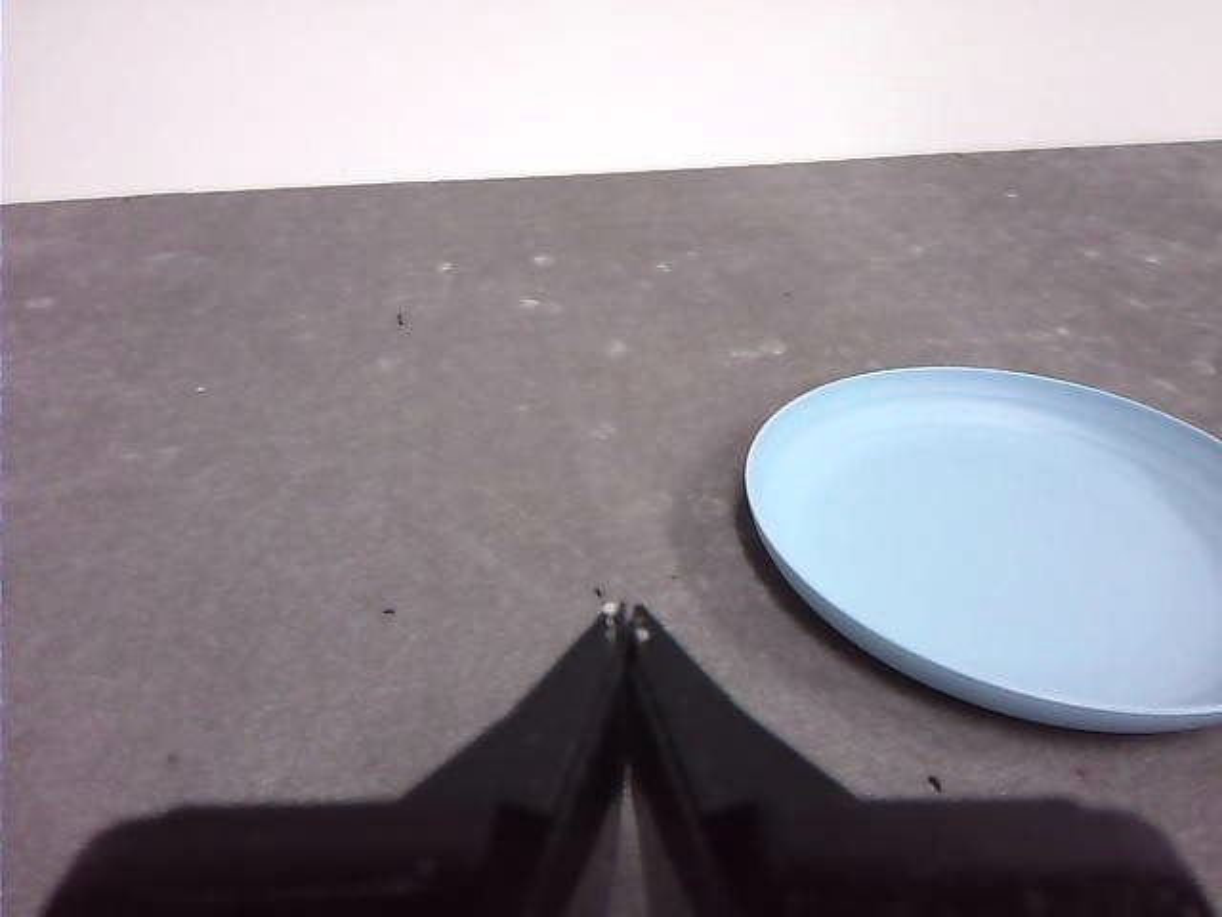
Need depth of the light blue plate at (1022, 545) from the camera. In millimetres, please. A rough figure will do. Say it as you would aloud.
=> Three hundred twenty-nine millimetres.
